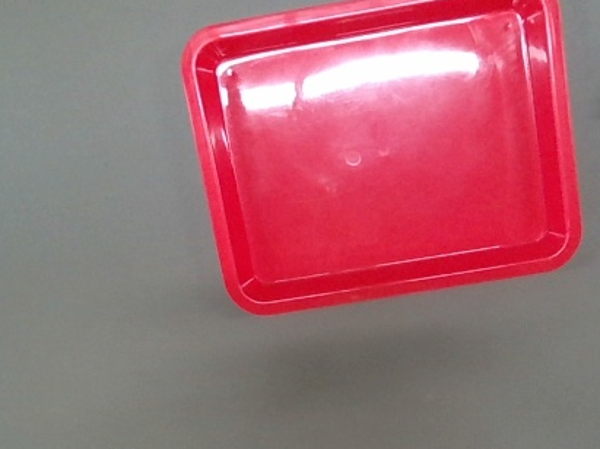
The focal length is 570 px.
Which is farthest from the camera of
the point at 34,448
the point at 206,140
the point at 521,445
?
the point at 34,448

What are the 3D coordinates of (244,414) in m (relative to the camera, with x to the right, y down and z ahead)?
(-0.056, 0.194, 0.573)

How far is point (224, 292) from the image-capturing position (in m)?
0.560

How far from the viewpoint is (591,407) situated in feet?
1.769

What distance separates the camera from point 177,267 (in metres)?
0.561

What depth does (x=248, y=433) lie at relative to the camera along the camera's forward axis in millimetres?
575

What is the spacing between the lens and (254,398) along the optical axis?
0.570m

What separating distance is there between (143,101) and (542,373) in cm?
46.7

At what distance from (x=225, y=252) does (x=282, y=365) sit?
0.132 metres

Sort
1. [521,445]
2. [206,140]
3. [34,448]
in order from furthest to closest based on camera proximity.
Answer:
[34,448] → [521,445] → [206,140]

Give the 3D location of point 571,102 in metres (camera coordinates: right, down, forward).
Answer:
(0.251, -0.113, 0.509)

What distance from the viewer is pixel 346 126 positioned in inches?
20.76

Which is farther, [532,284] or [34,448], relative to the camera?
[34,448]

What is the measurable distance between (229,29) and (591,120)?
1.109 ft

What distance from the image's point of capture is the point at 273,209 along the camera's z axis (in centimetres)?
54.3

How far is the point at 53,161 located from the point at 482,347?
1.483 ft

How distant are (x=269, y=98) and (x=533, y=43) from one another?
244mm

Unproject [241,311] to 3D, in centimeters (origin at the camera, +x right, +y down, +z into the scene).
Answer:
(-5.7, 8.6, 56.0)

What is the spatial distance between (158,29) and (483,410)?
1.581 feet

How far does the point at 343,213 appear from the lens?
21.17 inches

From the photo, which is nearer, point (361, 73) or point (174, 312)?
point (361, 73)

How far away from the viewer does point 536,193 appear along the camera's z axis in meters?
0.519

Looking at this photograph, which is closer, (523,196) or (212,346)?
(523,196)
